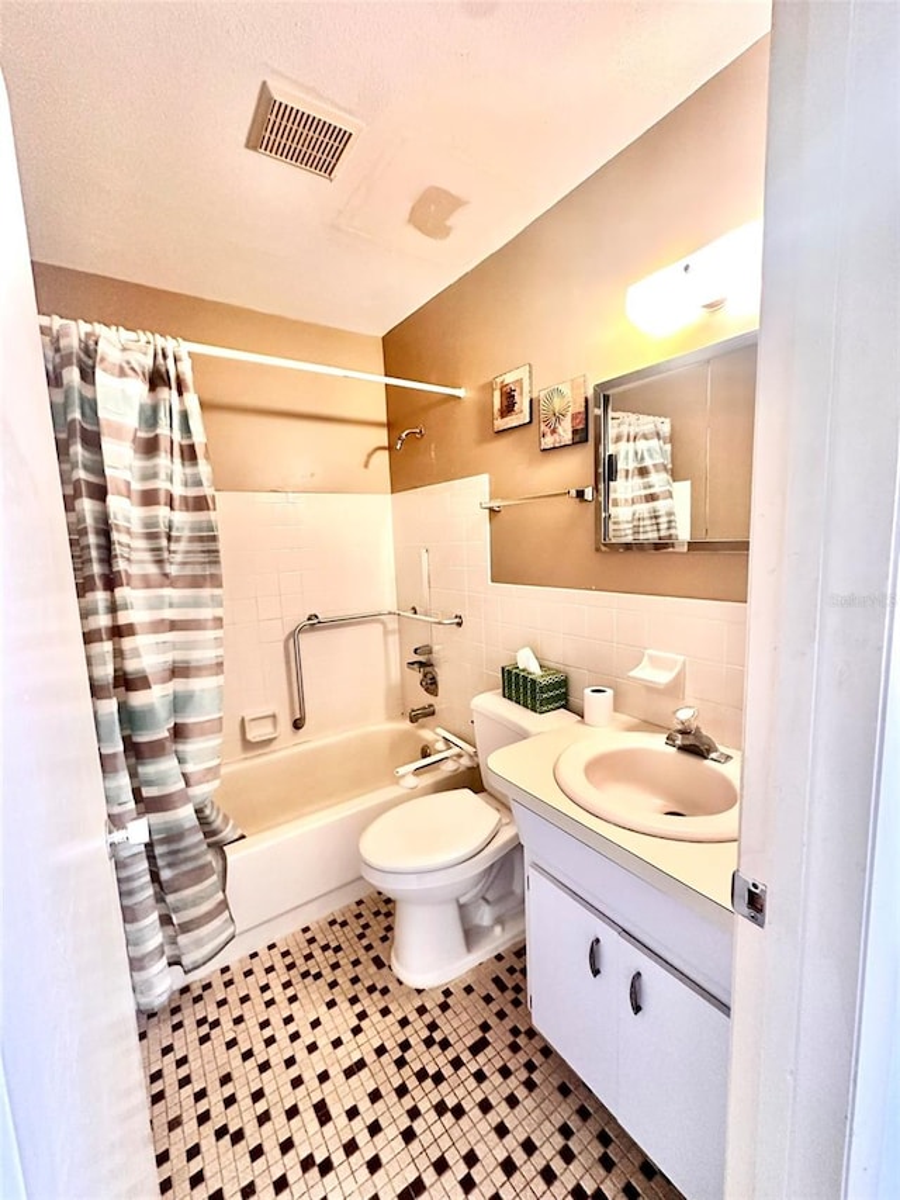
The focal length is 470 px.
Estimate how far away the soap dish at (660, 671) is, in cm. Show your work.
Endpoints: (630, 670), (684, 669)
True span ~ 14.8 cm
Span in pixels = sqrt((684 - 630)**2 + (670 - 669)**2) = 54 px
Depth = focal length * true span / span in pixels = 470 * 14.8 / 54 = 128.8 cm
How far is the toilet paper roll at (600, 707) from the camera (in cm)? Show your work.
Endpoints: (598, 686), (598, 727)
True span ~ 12.3 cm
Span in pixels = 727 - 686 = 41 px
Depth = focal length * true span / span in pixels = 470 * 12.3 / 41 = 141.0 cm
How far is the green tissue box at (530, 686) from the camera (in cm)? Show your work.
Endpoints: (501, 689), (568, 689)
True span ~ 22.6 cm
Span in pixels = 568 - 501 = 67 px
Depth = focal length * true span / span in pixels = 470 * 22.6 / 67 = 158.5 cm
